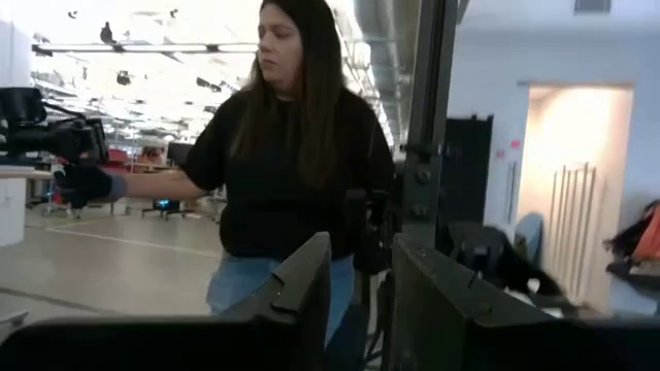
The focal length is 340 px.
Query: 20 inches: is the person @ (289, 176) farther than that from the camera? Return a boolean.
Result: True
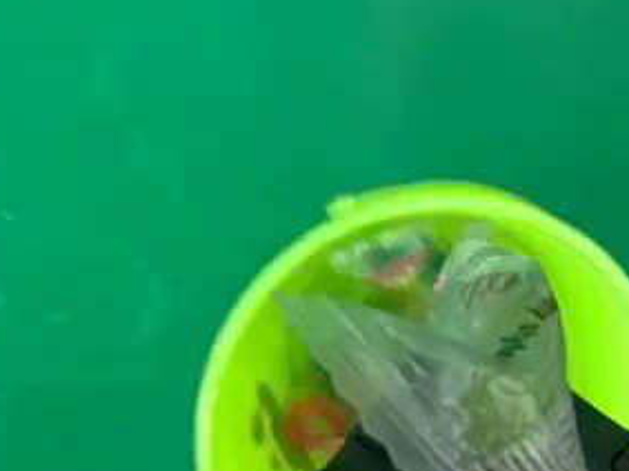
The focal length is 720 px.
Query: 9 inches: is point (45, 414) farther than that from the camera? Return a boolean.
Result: True
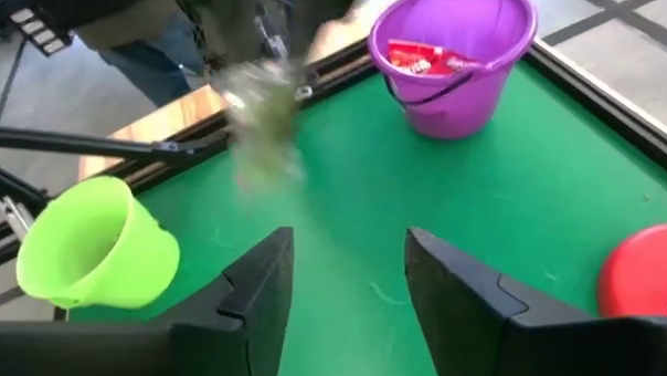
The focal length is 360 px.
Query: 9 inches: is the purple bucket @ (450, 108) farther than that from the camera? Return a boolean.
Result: True
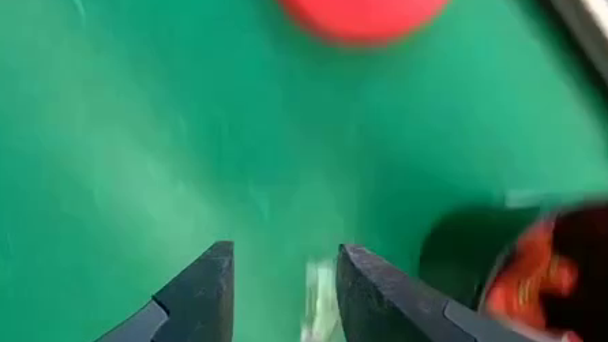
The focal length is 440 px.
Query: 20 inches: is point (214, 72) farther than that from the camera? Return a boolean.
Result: False
